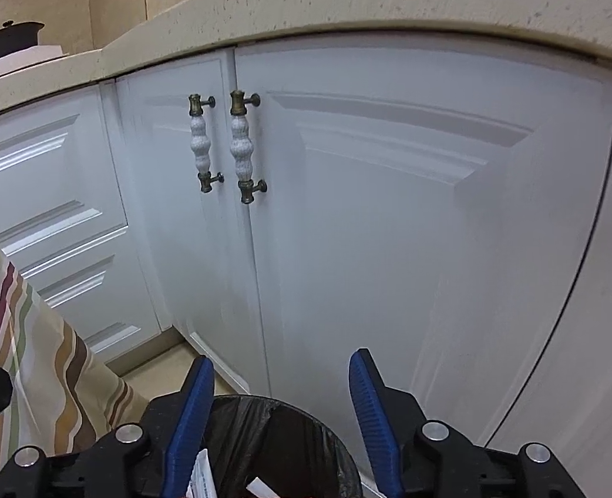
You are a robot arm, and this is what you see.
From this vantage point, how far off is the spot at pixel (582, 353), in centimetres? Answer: 19.1 centimetres
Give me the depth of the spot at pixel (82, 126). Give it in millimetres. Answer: 565 millimetres
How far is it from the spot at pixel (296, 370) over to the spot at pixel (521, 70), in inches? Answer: 17.8 inches
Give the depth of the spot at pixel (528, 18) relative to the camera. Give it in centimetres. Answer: 12.7 centimetres
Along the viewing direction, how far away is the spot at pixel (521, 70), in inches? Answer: 6.4 inches
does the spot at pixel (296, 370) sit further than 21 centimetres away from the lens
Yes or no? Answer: yes
